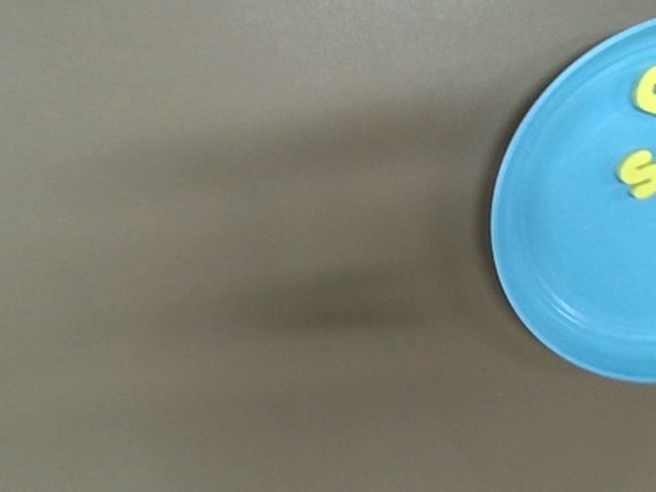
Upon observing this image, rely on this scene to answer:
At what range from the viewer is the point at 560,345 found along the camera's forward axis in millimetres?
348

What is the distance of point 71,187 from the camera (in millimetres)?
361

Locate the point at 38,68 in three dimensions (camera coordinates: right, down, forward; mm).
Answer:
(-153, -94, 342)

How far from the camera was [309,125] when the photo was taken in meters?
0.342

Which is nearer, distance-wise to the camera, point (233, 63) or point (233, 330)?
point (233, 63)

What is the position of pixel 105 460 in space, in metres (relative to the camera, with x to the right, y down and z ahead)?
(-0.148, 0.143, 0.416)

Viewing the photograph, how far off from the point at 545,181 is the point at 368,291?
0.372 feet

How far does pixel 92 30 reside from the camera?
335 mm

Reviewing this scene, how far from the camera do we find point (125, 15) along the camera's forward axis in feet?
1.088

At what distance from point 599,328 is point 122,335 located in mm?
281

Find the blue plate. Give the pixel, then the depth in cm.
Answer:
(625, 300), 35.2 cm

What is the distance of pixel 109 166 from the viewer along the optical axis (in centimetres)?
35.6

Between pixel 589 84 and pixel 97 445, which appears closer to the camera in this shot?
pixel 589 84

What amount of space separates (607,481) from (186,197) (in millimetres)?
316

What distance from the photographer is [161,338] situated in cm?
38.6

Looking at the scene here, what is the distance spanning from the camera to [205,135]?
34.7 cm

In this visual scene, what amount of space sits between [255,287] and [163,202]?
71 mm
